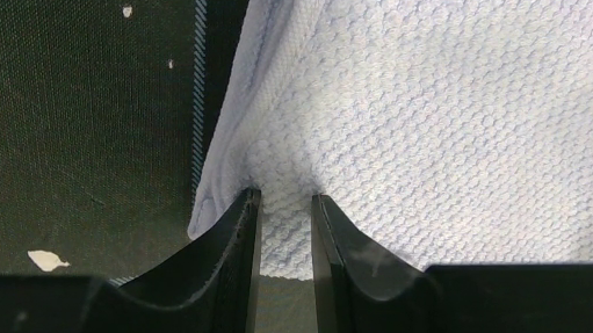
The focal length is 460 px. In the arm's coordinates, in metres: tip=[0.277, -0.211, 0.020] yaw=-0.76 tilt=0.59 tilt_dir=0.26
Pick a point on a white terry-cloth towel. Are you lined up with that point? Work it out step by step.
White terry-cloth towel: at (447, 72)
Going straight down, the gripper lands at: (281, 201)
Gap right in the picture: about 0.058 m
Gap up in the picture: about 0.040 m
Picture right, in the arm's axes = (cos(yaw), sin(yaw)) = (cos(-0.76), sin(-0.76)) = (0.725, -0.689)
Picture up, in the arm's axes = (-sin(yaw), cos(yaw)) = (0.689, 0.725)
Move = gap right * picture right + gap up * picture up = 0.058 * (0.725, -0.689) + 0.040 * (0.689, 0.725) = (0.070, -0.011) m
New position = tip + move = (0.277, -0.211) + (0.070, -0.011) = (0.347, -0.222) m
Distance to move = sqrt(0.070^2 + (-0.011)^2) = 0.071 m
Lined up (within 0.02 m)? 0.071 >= 0.02, so no
